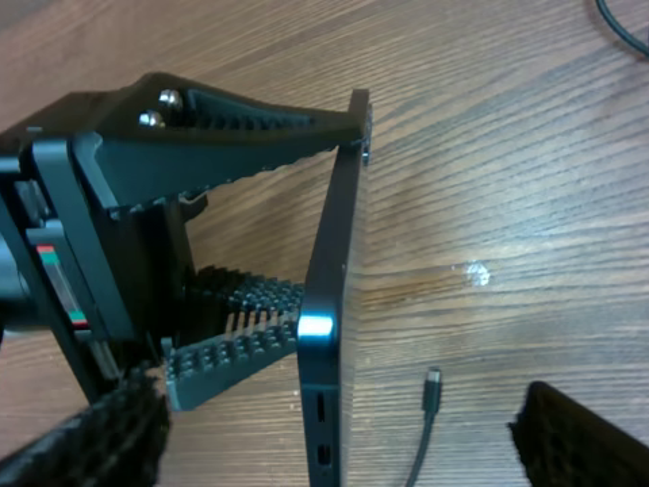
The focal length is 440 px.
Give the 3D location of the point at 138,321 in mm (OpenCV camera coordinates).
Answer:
(-62, 26, 149)

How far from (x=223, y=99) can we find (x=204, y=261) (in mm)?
260

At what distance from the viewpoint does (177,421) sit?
38.3 centimetres

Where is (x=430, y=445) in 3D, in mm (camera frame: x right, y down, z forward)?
(73, 139, 297)

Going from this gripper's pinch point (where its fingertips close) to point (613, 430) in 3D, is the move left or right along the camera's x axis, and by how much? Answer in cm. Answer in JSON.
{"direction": "right", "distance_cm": 4.1}

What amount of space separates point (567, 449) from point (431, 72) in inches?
12.02

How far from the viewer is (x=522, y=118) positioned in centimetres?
29.7

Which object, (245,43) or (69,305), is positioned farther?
(245,43)

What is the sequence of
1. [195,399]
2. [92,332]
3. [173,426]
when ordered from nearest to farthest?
[92,332], [195,399], [173,426]

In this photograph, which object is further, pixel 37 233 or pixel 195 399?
pixel 195 399

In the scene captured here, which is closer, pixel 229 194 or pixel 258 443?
pixel 258 443

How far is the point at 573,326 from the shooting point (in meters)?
0.270

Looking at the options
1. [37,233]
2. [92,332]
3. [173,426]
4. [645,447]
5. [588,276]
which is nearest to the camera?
[645,447]

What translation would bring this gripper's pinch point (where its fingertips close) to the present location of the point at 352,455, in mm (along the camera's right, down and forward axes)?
(15, 120, 224)

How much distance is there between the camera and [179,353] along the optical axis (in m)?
0.171

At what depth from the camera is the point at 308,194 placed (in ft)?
1.174

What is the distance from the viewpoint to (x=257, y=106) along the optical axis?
14.9cm

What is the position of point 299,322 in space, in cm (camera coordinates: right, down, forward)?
(-0.4, 1.4, 8.1)

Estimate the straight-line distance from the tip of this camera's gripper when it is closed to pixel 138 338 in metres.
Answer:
0.086

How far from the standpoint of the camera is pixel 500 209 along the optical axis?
0.296 meters

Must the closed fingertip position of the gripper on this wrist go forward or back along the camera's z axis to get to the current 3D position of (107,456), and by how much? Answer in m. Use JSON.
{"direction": "back", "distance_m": 0.022}

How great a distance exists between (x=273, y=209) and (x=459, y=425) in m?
0.216

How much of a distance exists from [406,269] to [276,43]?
231 millimetres

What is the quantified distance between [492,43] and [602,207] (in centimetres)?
14.0

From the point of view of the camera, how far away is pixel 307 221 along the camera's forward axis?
0.356m

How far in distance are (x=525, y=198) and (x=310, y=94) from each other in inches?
7.55

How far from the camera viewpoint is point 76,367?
153mm
